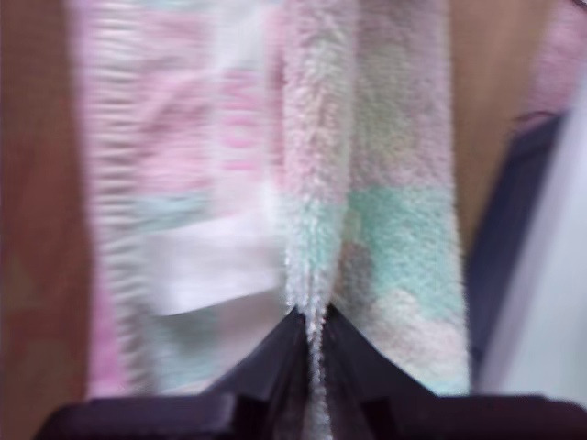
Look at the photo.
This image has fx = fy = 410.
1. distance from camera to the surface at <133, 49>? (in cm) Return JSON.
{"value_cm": 16.1}
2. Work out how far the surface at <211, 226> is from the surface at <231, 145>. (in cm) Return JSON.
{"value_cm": 3.3}
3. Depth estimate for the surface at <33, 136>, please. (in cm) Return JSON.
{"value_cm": 16.2}
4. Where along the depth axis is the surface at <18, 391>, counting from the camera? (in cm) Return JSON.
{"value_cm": 16.3}
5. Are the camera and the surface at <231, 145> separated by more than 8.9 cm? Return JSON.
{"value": true}
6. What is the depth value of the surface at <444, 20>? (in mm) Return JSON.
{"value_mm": 173}
